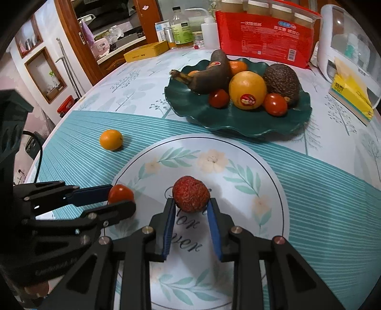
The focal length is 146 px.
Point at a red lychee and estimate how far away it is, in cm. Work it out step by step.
Location: (191, 193)
Edges: (172, 186), (207, 203)
Size in the image = √((207 - 172)² + (203 - 186)²) = 39 px
True size ≈ 3.2 cm
Distance = focal length · true size / size in the image = 146 · 3.2 / 39 = 12.0 cm
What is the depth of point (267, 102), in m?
0.161
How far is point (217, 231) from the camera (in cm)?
8.2
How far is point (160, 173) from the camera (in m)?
0.160
